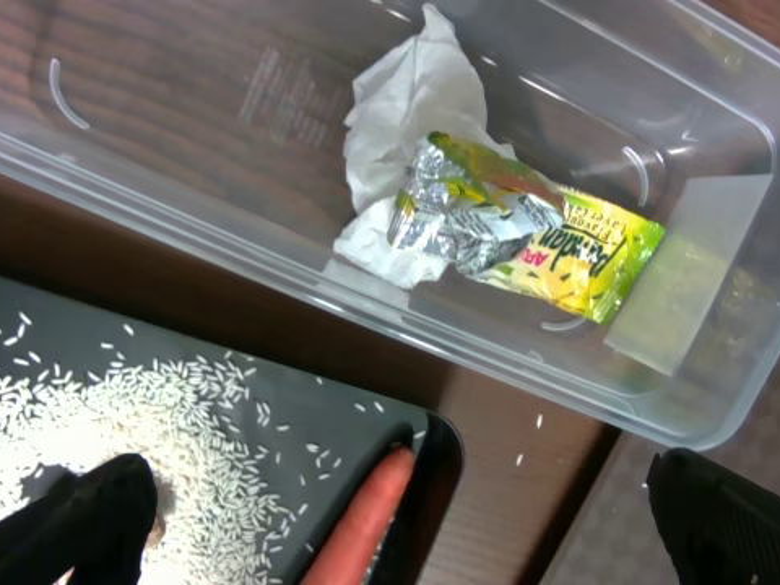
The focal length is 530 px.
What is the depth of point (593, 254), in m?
0.26
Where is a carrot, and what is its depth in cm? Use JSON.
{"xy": [346, 553], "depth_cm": 25.5}
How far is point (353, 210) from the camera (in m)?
0.26
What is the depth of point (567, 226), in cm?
24.7
